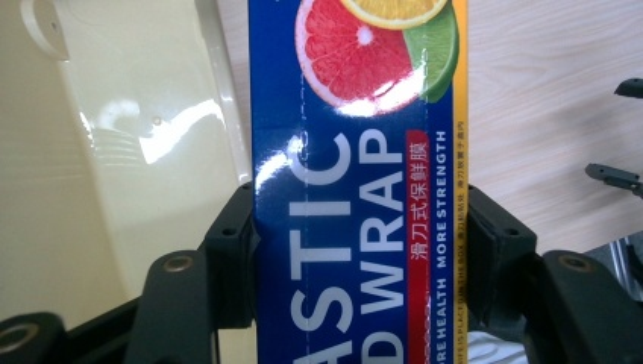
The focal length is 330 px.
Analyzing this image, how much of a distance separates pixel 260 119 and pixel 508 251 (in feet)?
0.21

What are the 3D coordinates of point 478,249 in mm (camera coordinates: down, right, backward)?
(16, 38, -79)

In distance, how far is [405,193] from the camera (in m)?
0.08

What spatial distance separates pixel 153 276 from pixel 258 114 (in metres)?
0.04

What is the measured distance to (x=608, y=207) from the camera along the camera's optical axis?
43.0 centimetres

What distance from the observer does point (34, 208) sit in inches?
9.11

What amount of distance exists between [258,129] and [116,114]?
0.984 feet

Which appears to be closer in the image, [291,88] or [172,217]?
[291,88]

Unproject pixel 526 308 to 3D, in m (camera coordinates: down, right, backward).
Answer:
(0.028, 0.045, -0.072)

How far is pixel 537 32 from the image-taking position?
391 mm

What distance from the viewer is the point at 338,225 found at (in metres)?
0.08

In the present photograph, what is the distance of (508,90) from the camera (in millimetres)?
390

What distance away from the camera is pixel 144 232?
0.32m

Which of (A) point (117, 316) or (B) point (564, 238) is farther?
(B) point (564, 238)

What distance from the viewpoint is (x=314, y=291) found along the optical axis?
0.08 m

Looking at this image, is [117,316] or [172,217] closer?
[117,316]

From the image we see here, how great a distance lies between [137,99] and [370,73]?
30.7cm

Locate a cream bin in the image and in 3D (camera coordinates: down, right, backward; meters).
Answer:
[114, 152], at (-0.029, -0.200, -0.315)
